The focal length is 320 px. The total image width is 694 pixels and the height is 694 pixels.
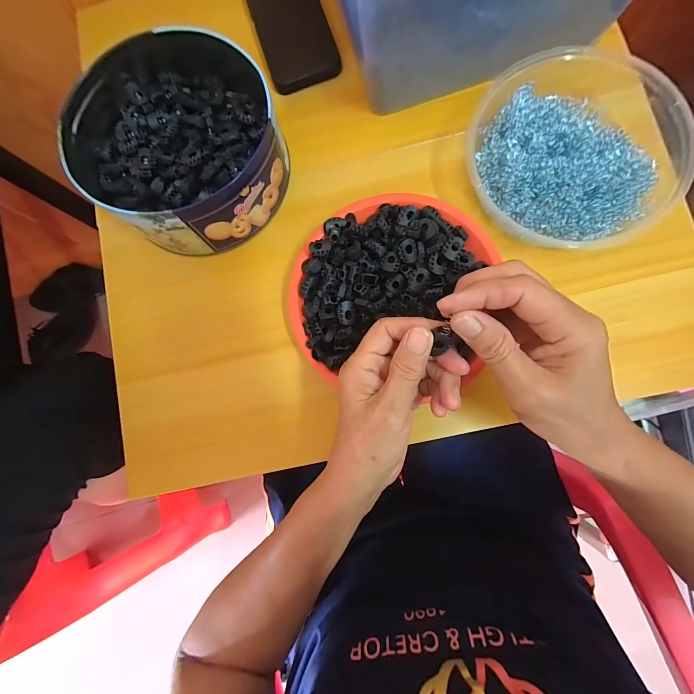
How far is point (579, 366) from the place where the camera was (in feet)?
0.57

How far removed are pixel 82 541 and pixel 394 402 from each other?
1.09m

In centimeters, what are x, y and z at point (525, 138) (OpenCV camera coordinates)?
(16.1, -18.7, 28.4)

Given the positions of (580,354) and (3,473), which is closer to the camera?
(580,354)

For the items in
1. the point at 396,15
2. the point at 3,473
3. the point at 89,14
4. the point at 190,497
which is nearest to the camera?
the point at 396,15

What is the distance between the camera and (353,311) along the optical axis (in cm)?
28.4

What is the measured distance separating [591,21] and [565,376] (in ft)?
1.23

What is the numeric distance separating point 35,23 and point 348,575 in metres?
0.85

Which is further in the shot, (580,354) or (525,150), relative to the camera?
(525,150)

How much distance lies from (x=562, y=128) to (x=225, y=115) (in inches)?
12.79

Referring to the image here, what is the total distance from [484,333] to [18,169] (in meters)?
0.71

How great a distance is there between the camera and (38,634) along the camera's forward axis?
436 mm

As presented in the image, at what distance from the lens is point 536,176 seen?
0.29 m

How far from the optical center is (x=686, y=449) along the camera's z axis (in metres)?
0.52

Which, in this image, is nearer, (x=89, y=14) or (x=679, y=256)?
(x=679, y=256)

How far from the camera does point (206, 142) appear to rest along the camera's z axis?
316 millimetres

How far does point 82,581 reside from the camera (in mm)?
483

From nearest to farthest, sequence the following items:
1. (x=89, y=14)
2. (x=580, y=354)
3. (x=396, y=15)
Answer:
(x=580, y=354)
(x=396, y=15)
(x=89, y=14)

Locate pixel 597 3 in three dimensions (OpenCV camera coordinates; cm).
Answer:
(23.0, -31.5, 29.0)

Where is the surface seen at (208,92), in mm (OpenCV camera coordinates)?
(-156, -286, 355)

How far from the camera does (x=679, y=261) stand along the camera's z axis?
12.16 inches

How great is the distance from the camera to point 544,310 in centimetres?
17.3

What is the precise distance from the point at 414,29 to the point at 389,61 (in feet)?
0.10
